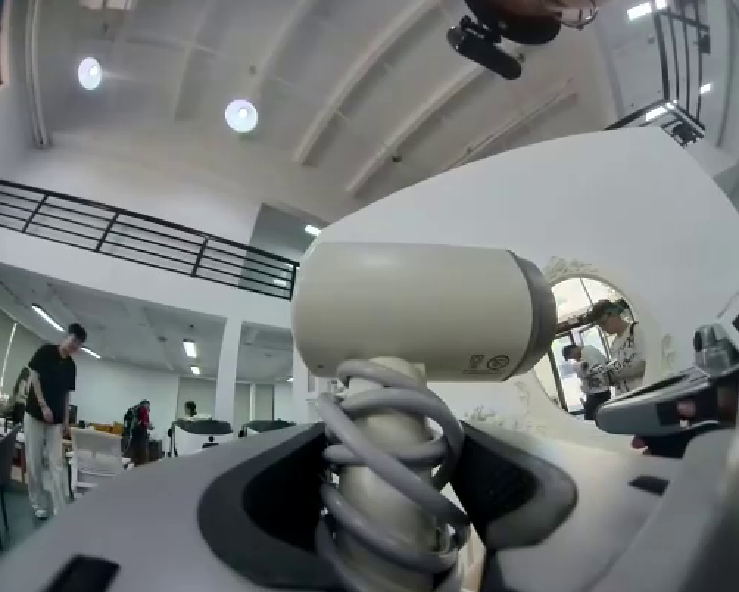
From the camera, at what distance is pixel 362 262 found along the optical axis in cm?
8.4

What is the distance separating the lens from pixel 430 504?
54 mm

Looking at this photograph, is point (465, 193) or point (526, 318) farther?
point (465, 193)

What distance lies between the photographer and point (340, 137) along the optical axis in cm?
424.7

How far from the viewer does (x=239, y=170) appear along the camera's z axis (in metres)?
3.82

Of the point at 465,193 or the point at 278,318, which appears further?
the point at 278,318

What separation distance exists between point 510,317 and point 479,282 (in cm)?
1.8

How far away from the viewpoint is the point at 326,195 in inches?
196.81

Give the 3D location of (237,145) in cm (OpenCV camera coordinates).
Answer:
(-272.4, -310.8, 384.0)

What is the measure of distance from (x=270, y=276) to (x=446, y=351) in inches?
144.17

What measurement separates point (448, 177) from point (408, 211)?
0.41 metres

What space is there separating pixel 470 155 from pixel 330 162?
324.6 cm

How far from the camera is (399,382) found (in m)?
0.07

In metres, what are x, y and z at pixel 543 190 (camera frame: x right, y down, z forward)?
(0.853, -0.549, 0.875)

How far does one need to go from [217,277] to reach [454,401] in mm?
3377

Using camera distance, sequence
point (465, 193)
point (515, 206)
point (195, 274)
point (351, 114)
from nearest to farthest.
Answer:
point (515, 206), point (465, 193), point (195, 274), point (351, 114)

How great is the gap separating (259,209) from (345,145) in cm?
227.6

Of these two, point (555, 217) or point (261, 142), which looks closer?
point (555, 217)

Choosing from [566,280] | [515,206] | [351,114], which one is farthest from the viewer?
[351,114]

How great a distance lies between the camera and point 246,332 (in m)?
3.24

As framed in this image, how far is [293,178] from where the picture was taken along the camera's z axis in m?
4.56

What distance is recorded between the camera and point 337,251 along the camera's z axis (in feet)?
0.29

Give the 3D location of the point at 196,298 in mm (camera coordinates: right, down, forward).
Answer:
(-2231, -7, 2528)
